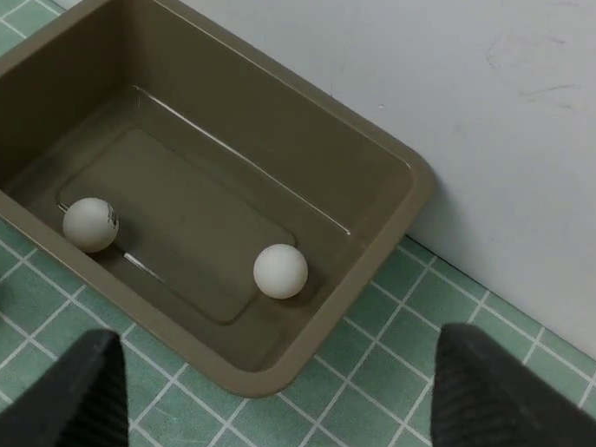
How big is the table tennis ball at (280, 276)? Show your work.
Real size ~ 3.9 cm
Edges: (280, 244), (280, 299)
Size in pixels = 299 - 244 = 55 px
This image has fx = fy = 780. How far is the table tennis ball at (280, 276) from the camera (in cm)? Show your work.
Distance = focal length * real size / size in pixels = 780 * 3.9 / 55 = 55.3 cm
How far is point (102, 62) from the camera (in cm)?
64.4
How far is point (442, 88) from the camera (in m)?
0.522
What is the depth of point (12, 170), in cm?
61.1
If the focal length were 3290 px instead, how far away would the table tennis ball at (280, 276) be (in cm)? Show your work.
Distance = focal length * real size / size in pixels = 3290 * 3.9 / 55 = 233.3 cm
